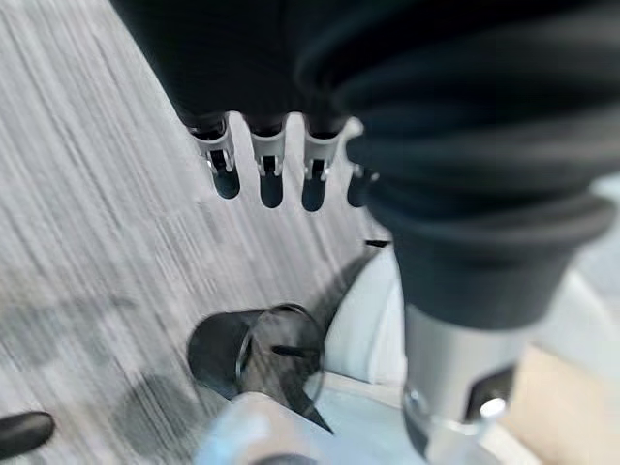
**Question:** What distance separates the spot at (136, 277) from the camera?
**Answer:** 0.583 metres

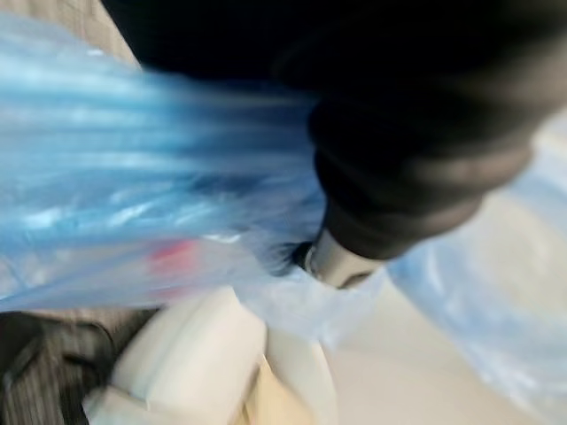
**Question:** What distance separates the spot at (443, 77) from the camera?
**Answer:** 0.045 metres

